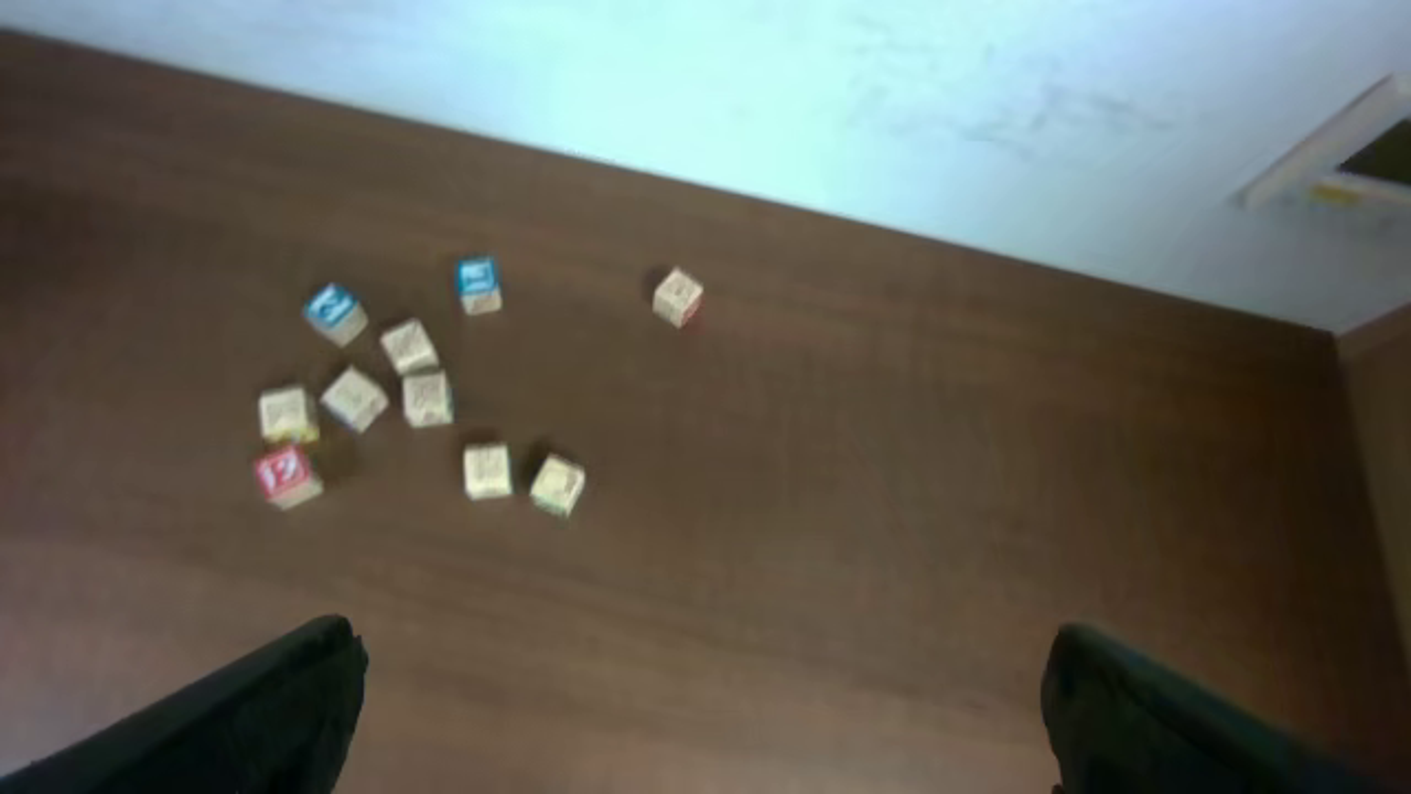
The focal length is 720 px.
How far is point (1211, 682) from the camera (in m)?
0.568
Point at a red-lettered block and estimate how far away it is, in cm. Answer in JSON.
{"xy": [287, 477], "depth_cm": 50.2}
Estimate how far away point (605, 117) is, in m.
0.636
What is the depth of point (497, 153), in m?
0.677
